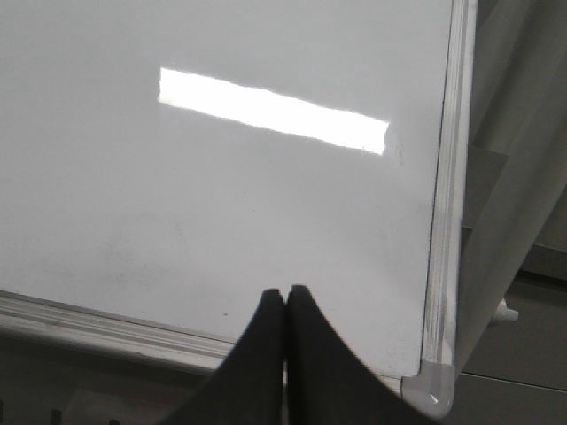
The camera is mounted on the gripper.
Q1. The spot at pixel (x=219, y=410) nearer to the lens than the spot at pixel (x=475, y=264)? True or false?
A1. True.

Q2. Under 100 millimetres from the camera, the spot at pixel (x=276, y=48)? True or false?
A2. False.

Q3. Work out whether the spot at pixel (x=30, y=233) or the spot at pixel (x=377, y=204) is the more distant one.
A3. spot at pixel (x=377, y=204)

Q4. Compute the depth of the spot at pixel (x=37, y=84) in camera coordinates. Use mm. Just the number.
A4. 258

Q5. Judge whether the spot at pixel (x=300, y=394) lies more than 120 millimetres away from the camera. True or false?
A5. False.

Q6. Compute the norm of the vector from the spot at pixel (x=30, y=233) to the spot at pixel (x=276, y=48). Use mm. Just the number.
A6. 188

